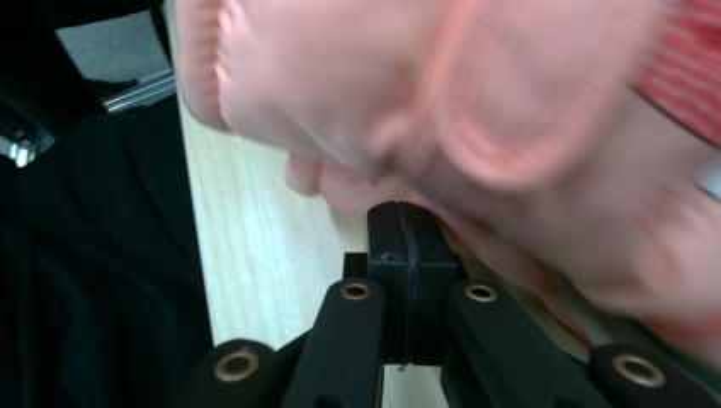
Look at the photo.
What's the distance from my viewpoint to pixel x=24, y=87 in centimeters? No need to be exact. Tell me briefly.
Around 32 centimetres.
What's the distance from my viewpoint to pixel x=213, y=249 in centimeters? No need to be exact. Tell me briefly.
Around 14 centimetres.
What's the distance from my viewpoint to pixel x=318, y=204 in centimeters? No need to be exact. Tell me briefly.
Around 14 centimetres.
What's the distance from my viewpoint to pixel x=36, y=276 in centimeters? No need to be exact. Tell me briefly.
Around 23 centimetres.
What's the distance from my viewpoint to pixel x=315, y=226 in centimeters? No need to be exact. Tell me briefly.
Around 14 centimetres.
What's the distance from my viewpoint to pixel x=522, y=373 in centimeters? No need to be exact. Tell me briefly.
Around 5 centimetres.
What's the camera's distance to pixel x=140, y=55 in centimeters? No need to be exact. Tell me briefly.
Somewhere near 90 centimetres.
Say how far pixel x=213, y=249 is from pixel x=24, y=87. [centimeters] No need to be exact. Tell me briefly.
Roughly 32 centimetres.
